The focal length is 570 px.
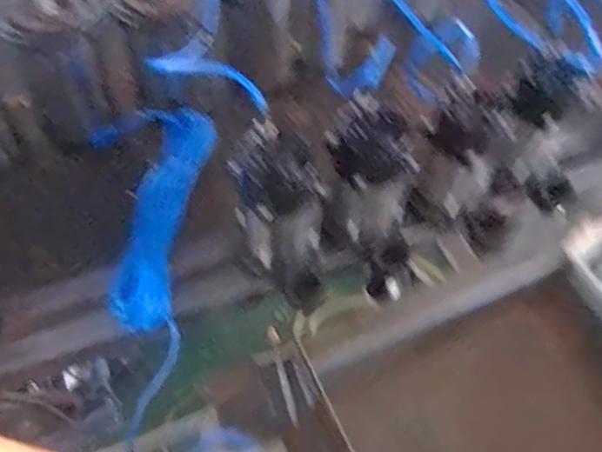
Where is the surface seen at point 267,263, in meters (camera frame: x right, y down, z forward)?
(-0.044, 0.049, 0.746)

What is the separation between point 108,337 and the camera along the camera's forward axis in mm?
739

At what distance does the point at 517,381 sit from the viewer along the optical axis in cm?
92.4

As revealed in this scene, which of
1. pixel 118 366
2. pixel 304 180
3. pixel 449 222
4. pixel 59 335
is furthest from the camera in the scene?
pixel 118 366

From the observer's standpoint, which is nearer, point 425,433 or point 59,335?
point 59,335

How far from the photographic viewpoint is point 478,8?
3.778 feet

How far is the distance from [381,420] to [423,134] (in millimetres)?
510

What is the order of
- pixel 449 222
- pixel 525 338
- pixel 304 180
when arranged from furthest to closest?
pixel 525 338 > pixel 449 222 > pixel 304 180

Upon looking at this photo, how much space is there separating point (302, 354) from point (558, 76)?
0.47 metres

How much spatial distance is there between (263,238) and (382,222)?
0.16 m

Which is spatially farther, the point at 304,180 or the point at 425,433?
the point at 425,433

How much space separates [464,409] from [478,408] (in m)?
0.03

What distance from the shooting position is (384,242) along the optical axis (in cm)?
77.4

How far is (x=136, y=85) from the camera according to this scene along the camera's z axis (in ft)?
2.92

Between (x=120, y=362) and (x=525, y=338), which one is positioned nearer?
(x=525, y=338)

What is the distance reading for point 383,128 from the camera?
67.8 centimetres

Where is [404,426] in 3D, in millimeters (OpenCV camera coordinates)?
(176, 340, 971)

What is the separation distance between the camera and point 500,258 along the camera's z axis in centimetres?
80.7

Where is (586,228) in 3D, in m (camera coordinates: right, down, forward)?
(0.515, 0.004, 1.033)

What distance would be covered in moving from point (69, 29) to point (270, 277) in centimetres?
43.5

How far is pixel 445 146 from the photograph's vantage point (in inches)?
29.08

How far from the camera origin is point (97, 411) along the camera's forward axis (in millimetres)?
1273

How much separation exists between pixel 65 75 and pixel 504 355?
2.627 feet
